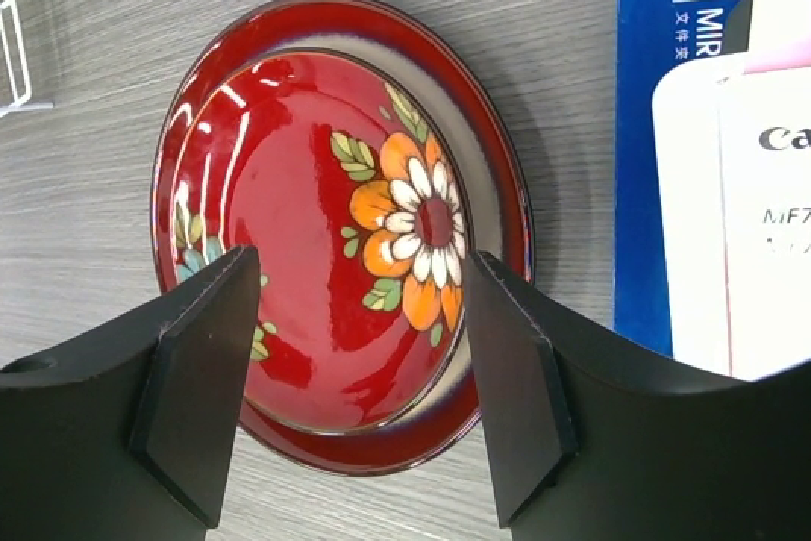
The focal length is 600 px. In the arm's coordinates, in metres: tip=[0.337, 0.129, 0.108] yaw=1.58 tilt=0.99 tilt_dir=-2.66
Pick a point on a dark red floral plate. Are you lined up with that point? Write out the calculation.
Dark red floral plate: at (334, 143)
Spot straight below the gripper: (467, 240)
Error right in the image: about -0.064 m
Error up in the image: about 0.035 m
Image right, in the arm's axes = (cos(yaw), sin(yaw)) = (cos(1.58), sin(1.58)) = (-0.009, 1.000)
Image up, in the arm's axes = (-sin(yaw), cos(yaw)) = (-1.000, -0.009)
Move = error right * image right + error up * image up = -0.064 * (-0.009, 1.000) + 0.035 * (-1.000, -0.009) = (-0.034, -0.064) m
Goal = tip + move = (0.337, 0.129) + (-0.034, -0.064) = (0.303, 0.065) m
Length of the move = sqrt((-0.034)^2 + (-0.064)^2) = 0.072 m
Lined up (within 0.02 m)? 0.072 >= 0.02, so no
